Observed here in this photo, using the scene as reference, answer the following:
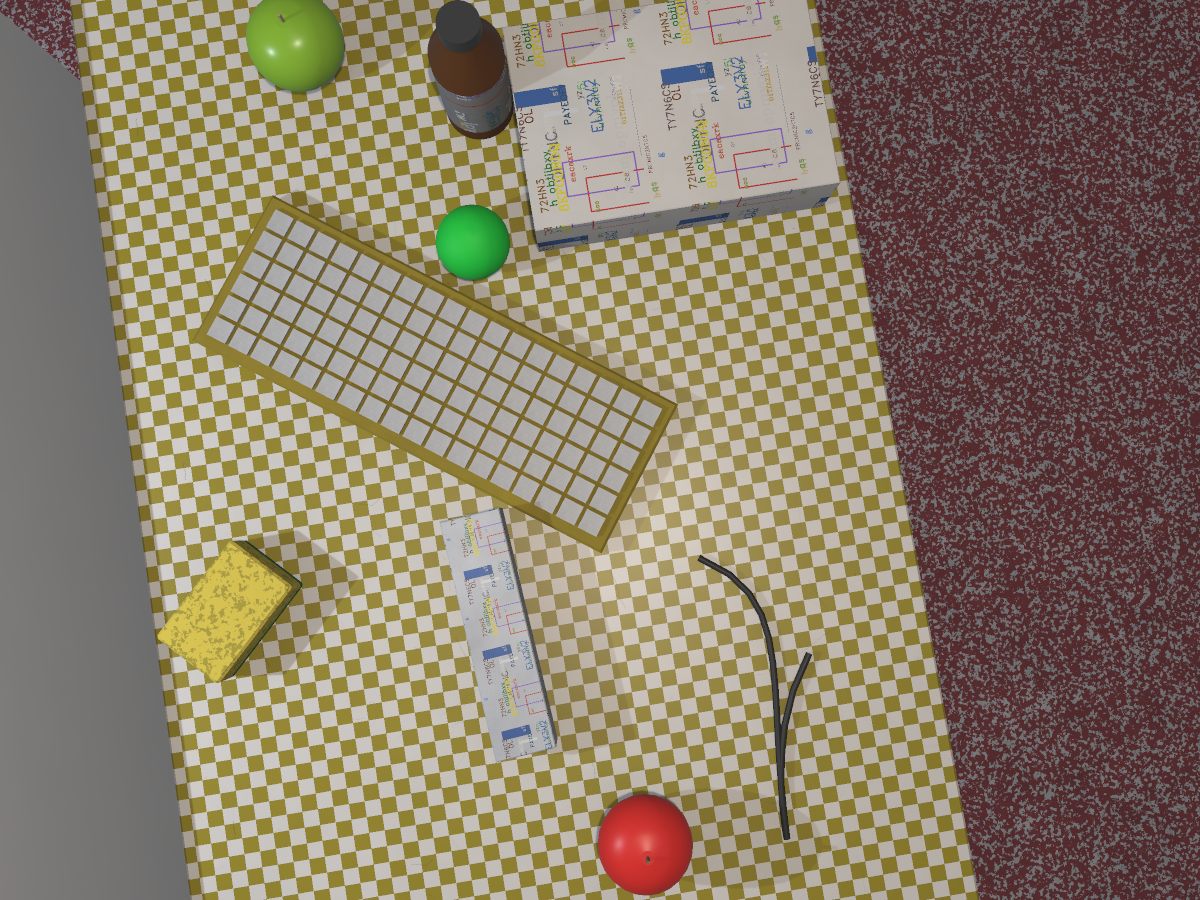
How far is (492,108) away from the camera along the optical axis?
78.2 cm

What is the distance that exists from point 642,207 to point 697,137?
2.64 inches

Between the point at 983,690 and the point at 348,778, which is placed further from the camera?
the point at 983,690

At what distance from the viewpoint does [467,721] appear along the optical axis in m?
0.803

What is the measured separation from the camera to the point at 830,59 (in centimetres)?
176.4

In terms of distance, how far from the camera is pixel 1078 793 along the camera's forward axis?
66.41 inches

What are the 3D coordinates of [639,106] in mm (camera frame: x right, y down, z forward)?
(29, -255, 774)

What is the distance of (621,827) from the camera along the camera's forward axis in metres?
0.745

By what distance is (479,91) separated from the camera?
0.744 m

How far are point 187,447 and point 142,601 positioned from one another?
1.254 ft

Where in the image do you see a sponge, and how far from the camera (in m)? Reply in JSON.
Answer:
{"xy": [229, 610], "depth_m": 0.774}

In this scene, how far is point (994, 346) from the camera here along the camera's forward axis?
1734mm

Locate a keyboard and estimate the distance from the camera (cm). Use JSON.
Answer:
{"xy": [436, 373], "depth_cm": 80.7}

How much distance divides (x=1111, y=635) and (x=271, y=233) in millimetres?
1489

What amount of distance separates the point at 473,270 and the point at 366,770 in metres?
0.391

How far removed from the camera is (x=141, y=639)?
109.9cm

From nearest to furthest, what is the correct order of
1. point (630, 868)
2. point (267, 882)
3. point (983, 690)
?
1. point (630, 868)
2. point (267, 882)
3. point (983, 690)

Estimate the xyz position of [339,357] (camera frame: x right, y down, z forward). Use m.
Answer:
(-0.201, -0.071, 0.804)
